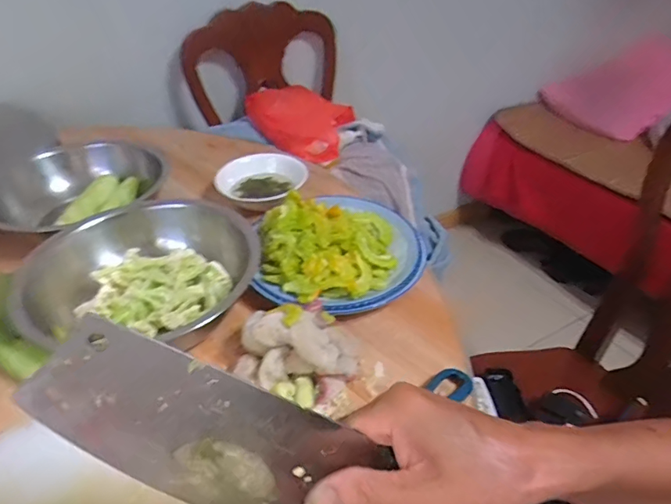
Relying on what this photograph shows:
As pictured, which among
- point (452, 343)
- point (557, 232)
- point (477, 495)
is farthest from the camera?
point (557, 232)

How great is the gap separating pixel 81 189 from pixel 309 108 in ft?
1.81

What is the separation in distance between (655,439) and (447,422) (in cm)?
14.6

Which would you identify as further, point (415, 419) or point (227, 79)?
point (227, 79)

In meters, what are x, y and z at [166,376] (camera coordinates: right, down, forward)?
(-0.084, 0.062, 0.241)

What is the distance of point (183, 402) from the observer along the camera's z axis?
247mm

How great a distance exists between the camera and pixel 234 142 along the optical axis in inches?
39.65

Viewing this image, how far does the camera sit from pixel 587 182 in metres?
1.38

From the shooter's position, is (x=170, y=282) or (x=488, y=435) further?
(x=170, y=282)

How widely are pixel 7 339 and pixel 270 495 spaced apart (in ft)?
1.35

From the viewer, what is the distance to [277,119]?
3.725ft

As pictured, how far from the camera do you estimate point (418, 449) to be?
25.8 centimetres

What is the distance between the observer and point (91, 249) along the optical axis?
58.2 cm

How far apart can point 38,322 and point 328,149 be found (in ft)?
2.38

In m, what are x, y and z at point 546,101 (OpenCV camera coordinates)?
(0.725, -0.518, 1.666)

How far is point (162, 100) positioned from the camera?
1288 millimetres

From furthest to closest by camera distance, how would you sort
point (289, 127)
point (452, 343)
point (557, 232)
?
point (557, 232) > point (289, 127) > point (452, 343)

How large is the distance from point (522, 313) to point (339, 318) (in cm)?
134.7

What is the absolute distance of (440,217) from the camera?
6.493 ft

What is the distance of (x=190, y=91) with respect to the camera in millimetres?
1135

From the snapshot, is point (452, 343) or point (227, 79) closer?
point (452, 343)

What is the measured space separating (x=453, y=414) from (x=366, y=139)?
3.182 ft

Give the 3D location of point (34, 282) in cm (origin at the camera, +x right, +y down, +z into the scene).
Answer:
(-32.8, 3.3, 52.7)
